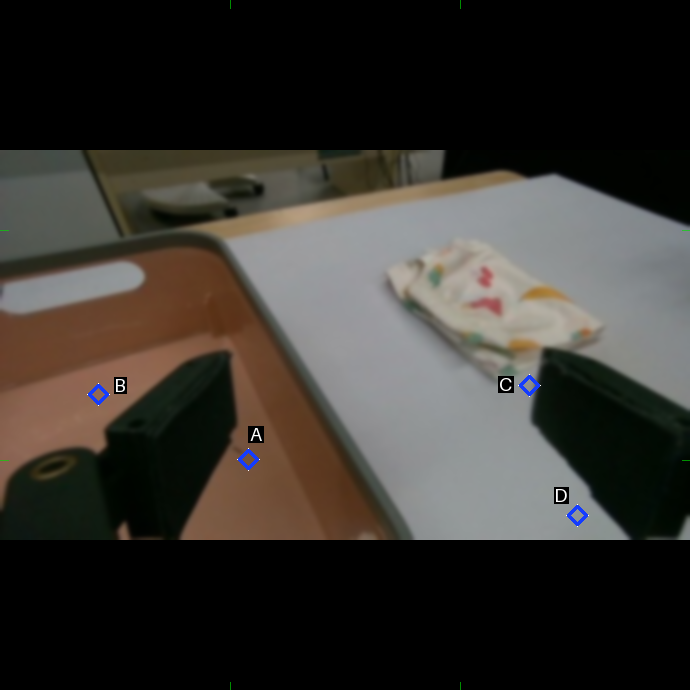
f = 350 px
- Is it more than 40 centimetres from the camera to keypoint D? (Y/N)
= N.
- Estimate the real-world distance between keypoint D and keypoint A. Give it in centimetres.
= 19.7
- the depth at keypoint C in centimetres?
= 27.2
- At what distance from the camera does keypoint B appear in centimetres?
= 24.5
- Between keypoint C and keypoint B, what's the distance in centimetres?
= 31.7
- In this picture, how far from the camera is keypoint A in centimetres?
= 21.8
